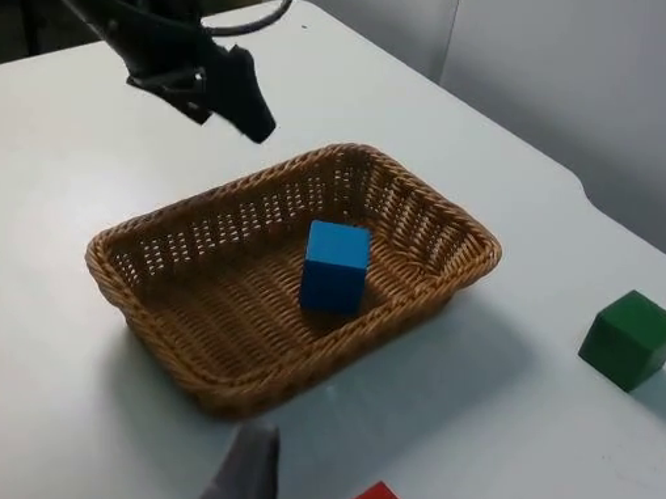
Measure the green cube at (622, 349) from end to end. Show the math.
Actual size ~ 6.9 cm
Opposite edges: (604, 376), (655, 304)
Size in the image = sqrt((655 - 604)**2 + (376 - 304)**2) = 88 px
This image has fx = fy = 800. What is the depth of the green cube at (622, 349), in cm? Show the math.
Depth = focal length * actual size / size in the image = 800 * 6.9 / 88 = 62.7 cm
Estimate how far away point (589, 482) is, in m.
0.57
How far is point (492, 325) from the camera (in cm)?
67.5
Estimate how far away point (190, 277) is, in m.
0.67
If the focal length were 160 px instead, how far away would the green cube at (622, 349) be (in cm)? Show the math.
Depth = focal length * actual size / size in the image = 160 * 6.9 / 88 = 12.5 cm
